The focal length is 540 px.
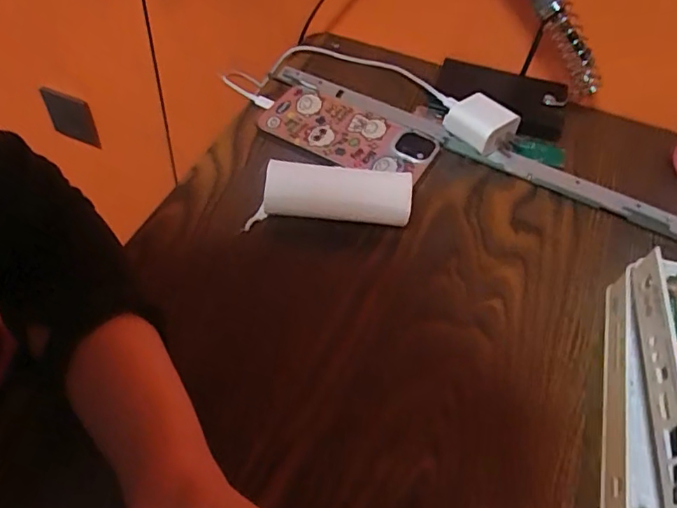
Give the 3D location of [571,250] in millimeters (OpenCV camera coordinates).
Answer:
(161, -2, 392)

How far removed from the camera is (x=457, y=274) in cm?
36.8

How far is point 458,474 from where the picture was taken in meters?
0.29

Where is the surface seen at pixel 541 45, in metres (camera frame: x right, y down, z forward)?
(0.152, -0.157, 0.422)

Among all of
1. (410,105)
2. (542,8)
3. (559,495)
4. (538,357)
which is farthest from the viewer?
(410,105)

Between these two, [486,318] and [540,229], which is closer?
[486,318]

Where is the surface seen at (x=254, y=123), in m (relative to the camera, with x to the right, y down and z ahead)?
(-0.068, -0.106, 0.438)

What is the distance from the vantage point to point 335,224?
1.245 feet

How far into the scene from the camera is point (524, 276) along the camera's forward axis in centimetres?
37.8

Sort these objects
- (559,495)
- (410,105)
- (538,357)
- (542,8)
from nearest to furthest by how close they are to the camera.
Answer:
(559,495) → (538,357) → (542,8) → (410,105)

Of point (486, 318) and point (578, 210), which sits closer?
point (486, 318)

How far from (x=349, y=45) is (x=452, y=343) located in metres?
0.30

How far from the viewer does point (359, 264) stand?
1.205 ft

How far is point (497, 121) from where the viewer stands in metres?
0.41

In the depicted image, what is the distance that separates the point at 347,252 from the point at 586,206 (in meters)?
0.18

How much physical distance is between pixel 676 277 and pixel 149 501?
0.32 metres

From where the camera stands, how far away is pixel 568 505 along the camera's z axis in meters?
0.29

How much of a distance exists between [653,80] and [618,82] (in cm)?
5.3

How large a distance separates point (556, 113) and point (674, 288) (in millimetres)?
176

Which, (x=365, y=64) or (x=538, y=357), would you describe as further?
(x=365, y=64)

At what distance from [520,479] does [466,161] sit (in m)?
0.23

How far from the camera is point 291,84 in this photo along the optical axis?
18.07 inches

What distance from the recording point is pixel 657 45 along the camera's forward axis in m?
0.57
